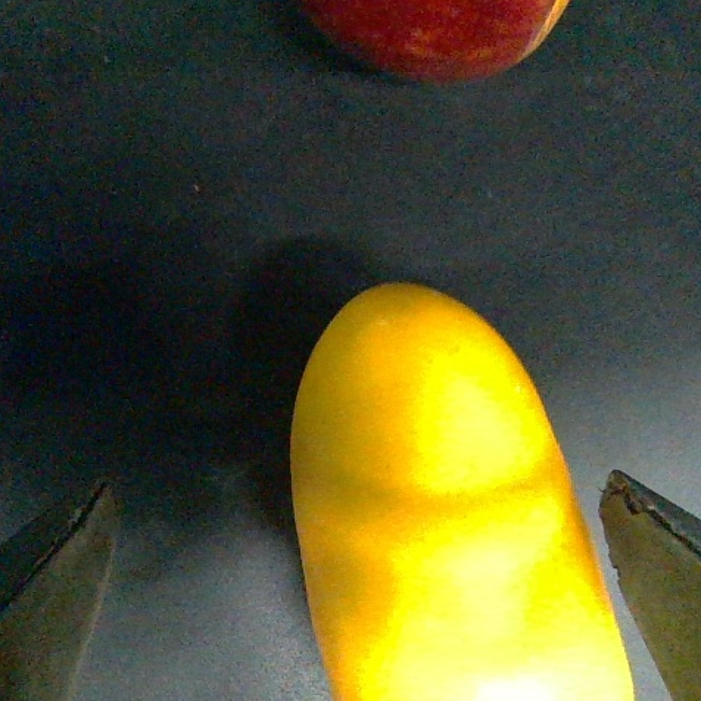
### Left/right offset of the mango at [446, 510] with respect to the end effector? Measure in mm. Answer in a sentence.
The left/right displacement of the mango at [446, 510] relative to the tool tip is 17 mm to the right.

### What's the z-distance of the mango at [446, 510] from the camera? Measure in mm. Answer in a sentence.
The image puts the mango at [446, 510] at a depth of 97 mm.

